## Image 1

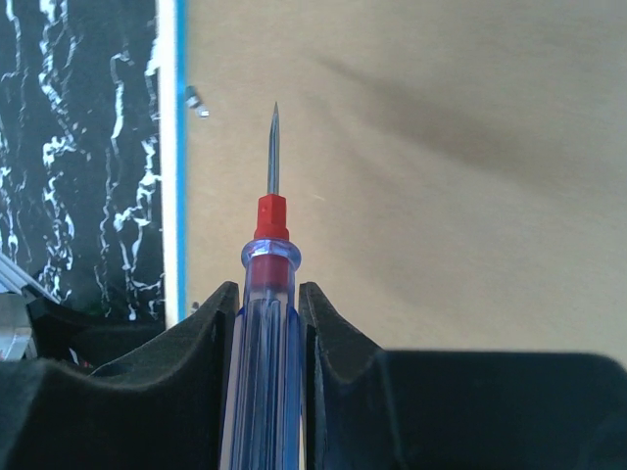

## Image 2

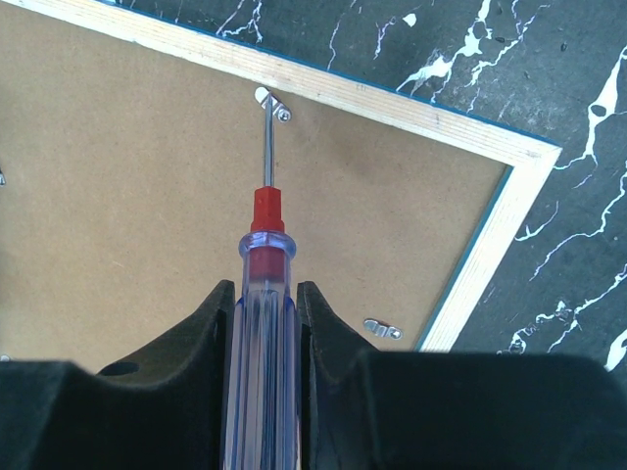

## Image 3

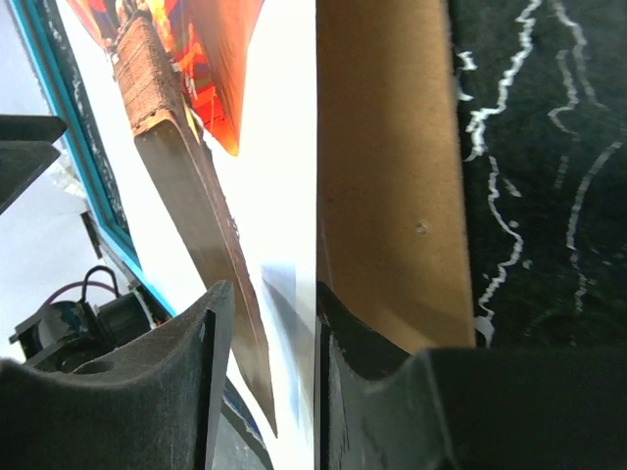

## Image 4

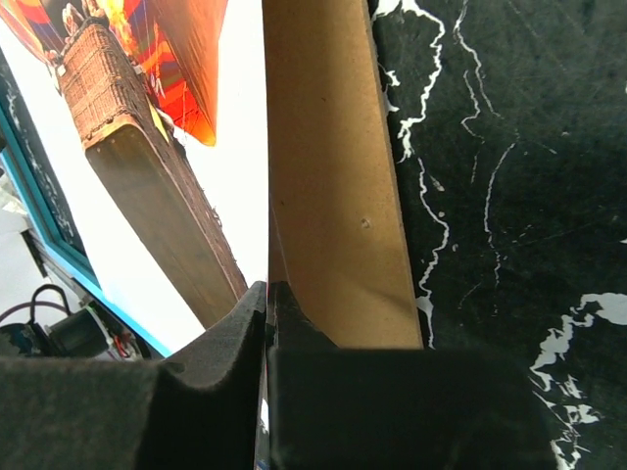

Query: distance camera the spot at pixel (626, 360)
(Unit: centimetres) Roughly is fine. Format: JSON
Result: {"result_cm": 11}
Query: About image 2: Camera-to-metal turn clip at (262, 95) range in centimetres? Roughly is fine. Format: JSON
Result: {"result_cm": 22}
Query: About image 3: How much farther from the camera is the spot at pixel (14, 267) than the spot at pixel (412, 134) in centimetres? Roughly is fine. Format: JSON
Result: {"result_cm": 58}
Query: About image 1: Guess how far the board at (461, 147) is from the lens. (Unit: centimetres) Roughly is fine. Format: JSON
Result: {"result_cm": 21}
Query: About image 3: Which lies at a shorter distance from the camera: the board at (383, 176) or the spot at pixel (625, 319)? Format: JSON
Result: {"result": "spot at pixel (625, 319)"}
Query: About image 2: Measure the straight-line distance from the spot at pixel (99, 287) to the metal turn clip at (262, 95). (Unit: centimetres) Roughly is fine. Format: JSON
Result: {"result_cm": 18}
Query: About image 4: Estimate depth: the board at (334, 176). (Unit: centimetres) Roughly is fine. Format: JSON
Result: {"result_cm": 14}
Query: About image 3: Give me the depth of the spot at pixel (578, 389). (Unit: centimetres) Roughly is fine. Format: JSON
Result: {"result_cm": 3}
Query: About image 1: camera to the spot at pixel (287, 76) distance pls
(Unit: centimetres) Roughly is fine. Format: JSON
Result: {"result_cm": 24}
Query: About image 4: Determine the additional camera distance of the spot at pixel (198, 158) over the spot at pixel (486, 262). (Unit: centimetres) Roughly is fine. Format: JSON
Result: {"result_cm": 5}
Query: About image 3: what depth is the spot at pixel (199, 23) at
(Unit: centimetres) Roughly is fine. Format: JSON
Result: {"result_cm": 15}
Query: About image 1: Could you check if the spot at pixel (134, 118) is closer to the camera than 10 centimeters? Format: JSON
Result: {"result": false}
